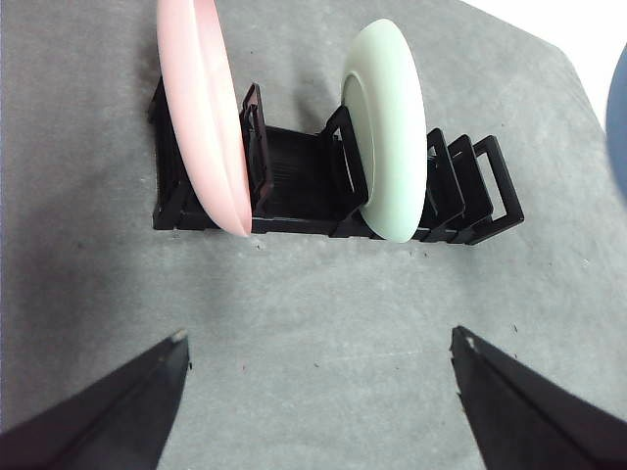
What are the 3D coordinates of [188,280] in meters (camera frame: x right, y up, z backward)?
(-0.109, -0.037, -0.368)

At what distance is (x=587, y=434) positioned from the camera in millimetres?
72

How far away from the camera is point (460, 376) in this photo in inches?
4.43

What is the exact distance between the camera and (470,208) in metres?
0.522

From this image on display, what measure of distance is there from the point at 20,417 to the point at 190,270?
0.490 ft

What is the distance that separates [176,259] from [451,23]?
0.680 m

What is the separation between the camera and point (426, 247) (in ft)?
1.746

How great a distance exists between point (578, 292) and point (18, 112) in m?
0.713

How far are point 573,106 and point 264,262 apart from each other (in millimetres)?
830

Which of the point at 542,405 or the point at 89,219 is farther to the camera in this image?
the point at 89,219

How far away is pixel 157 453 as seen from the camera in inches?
4.16

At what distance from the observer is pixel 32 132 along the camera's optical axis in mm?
351

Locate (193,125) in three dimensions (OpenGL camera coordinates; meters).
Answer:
(-0.072, 0.062, -0.252)

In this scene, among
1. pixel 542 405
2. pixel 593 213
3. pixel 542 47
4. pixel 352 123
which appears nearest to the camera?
pixel 542 405

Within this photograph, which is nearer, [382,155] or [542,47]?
[382,155]

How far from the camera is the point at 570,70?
100.2 centimetres

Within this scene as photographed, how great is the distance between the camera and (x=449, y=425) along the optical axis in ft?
1.453

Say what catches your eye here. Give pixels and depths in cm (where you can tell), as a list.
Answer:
- blue plate (619, 117)
- rack (295, 187): 45.9 cm
